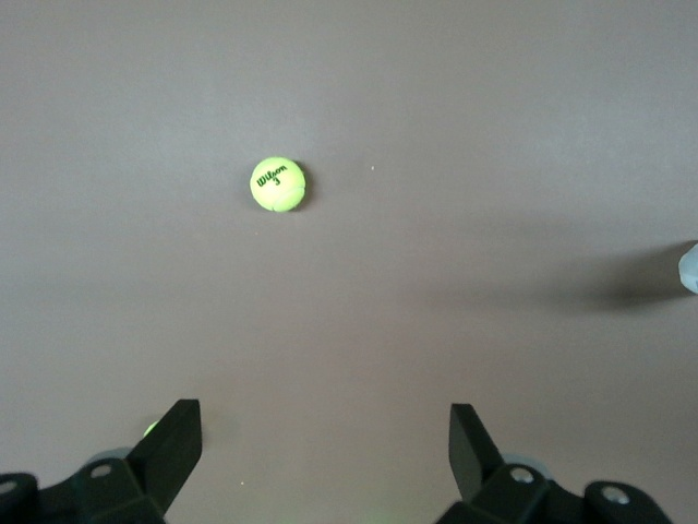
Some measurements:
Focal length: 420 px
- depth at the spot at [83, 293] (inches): 24
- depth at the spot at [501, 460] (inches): 5
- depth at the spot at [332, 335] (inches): 24
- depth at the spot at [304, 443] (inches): 26
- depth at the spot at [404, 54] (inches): 21
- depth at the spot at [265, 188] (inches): 20
